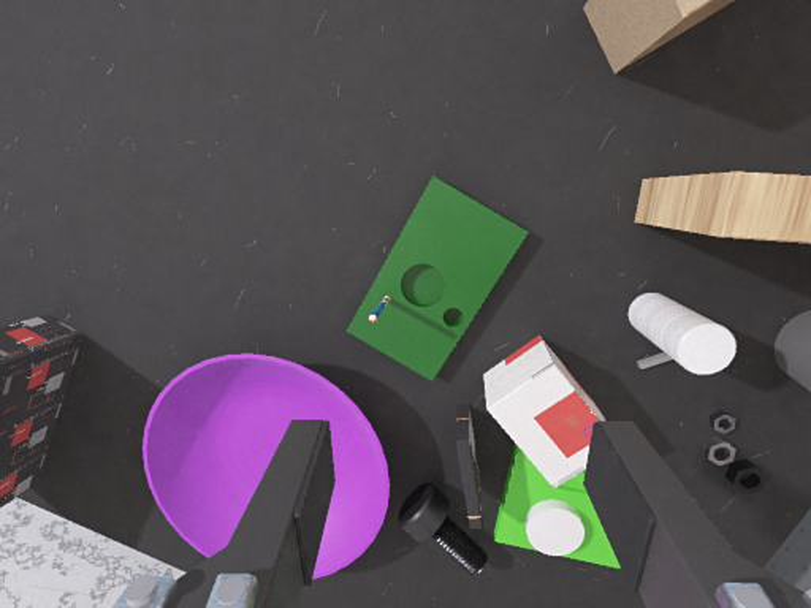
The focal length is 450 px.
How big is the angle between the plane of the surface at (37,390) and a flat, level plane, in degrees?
~90°

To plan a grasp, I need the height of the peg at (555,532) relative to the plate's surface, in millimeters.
~9 mm

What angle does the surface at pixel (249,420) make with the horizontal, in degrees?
~0°

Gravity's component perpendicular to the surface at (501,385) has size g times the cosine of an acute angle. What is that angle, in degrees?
~90°

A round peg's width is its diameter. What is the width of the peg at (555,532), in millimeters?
~40 mm

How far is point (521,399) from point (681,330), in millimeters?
~93 mm

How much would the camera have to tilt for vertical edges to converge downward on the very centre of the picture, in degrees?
~16°

